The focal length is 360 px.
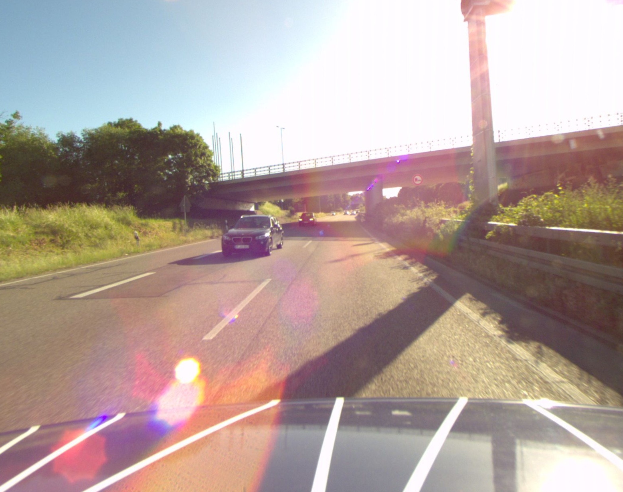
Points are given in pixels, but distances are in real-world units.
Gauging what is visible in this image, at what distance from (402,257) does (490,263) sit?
14.3ft

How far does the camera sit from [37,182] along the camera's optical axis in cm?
3996

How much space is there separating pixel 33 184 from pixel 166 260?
34.7 meters

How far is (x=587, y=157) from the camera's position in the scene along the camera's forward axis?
38.7 meters

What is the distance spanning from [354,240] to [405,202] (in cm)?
915

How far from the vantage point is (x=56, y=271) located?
41.4ft

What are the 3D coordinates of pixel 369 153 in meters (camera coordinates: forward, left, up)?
(38.76, -6.47, 10.16)

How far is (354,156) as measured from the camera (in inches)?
1631

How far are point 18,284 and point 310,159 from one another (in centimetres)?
3494

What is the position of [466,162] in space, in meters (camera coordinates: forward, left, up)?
(36.15, -16.23, 8.69)

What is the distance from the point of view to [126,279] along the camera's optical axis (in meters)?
10.6

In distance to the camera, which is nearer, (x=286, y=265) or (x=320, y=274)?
(x=320, y=274)

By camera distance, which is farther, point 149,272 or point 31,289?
point 149,272

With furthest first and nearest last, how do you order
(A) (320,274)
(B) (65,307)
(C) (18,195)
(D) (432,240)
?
(C) (18,195), (D) (432,240), (A) (320,274), (B) (65,307)

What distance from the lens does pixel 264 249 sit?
1327 cm

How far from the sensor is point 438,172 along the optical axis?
45.7m

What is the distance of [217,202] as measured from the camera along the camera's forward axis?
199ft

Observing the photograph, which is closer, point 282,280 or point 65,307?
point 65,307

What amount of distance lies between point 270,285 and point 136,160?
4625 cm

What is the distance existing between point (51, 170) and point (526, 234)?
45641 millimetres

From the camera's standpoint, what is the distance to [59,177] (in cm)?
4064

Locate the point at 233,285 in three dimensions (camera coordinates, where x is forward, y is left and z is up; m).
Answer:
(8.95, 1.80, -0.90)

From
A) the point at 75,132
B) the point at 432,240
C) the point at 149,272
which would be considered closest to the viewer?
the point at 149,272
